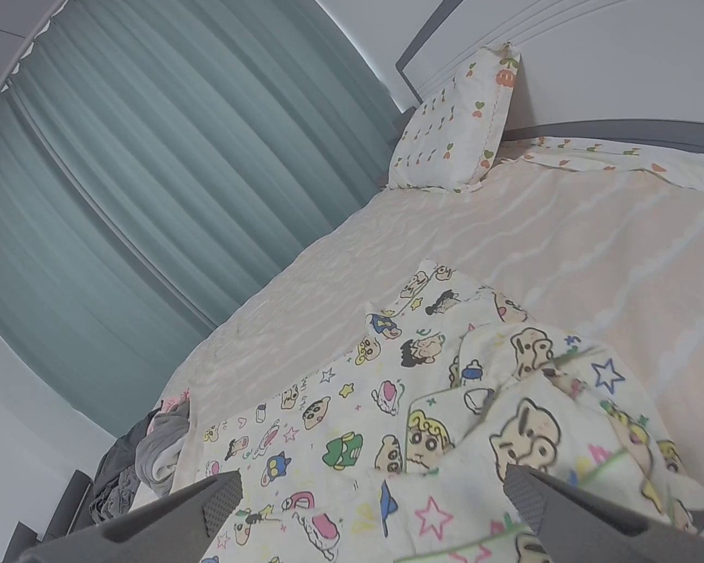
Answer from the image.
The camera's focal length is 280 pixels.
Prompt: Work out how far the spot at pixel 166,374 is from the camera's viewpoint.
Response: I'd estimate 1718 mm.

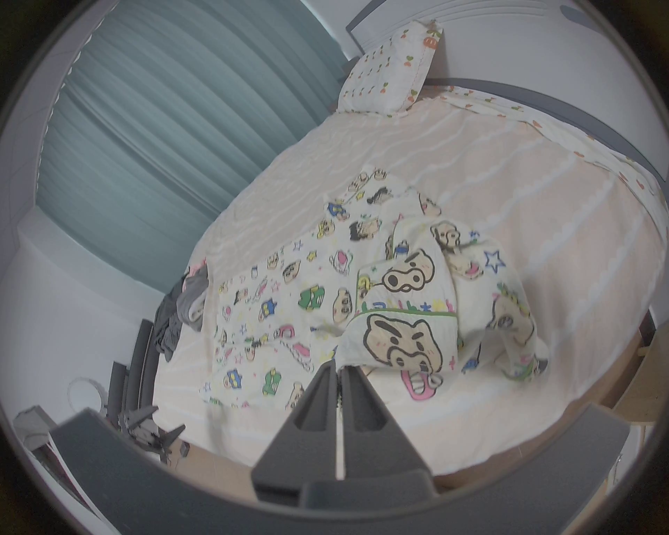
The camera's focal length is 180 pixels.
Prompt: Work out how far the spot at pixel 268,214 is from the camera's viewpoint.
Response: I'd estimate 596 mm.

